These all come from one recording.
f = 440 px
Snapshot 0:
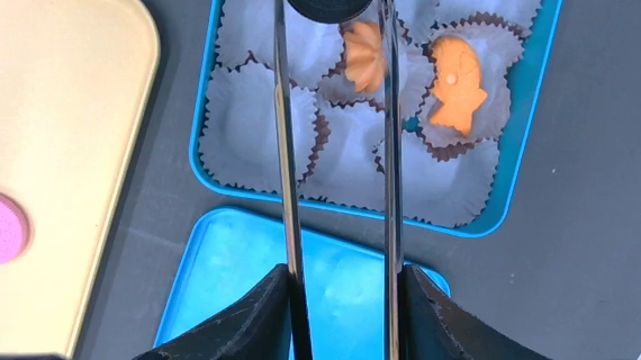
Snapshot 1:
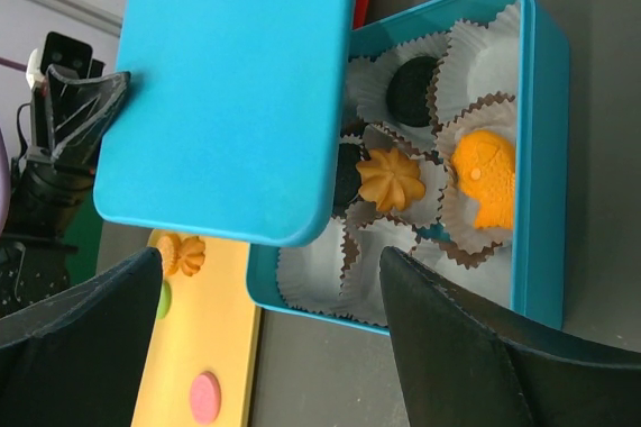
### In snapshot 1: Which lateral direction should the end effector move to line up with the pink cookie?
left

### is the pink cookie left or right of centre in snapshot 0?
left

